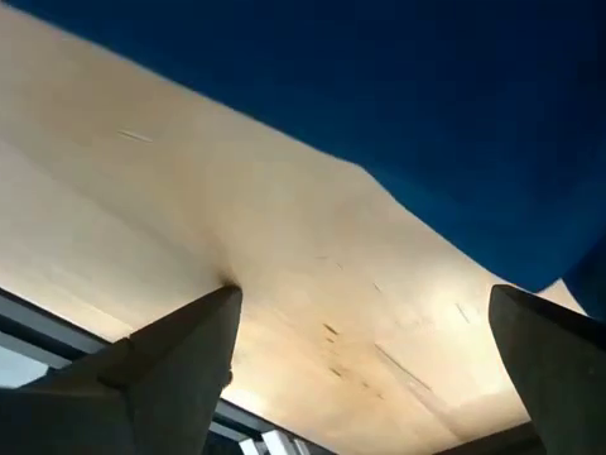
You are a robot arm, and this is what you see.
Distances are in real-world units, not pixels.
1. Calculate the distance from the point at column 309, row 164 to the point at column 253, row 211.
approx. 1.7 centimetres
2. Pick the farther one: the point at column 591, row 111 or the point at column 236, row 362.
the point at column 236, row 362
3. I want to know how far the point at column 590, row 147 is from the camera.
approx. 8.0 centimetres
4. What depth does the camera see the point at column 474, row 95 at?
approx. 7.3 centimetres
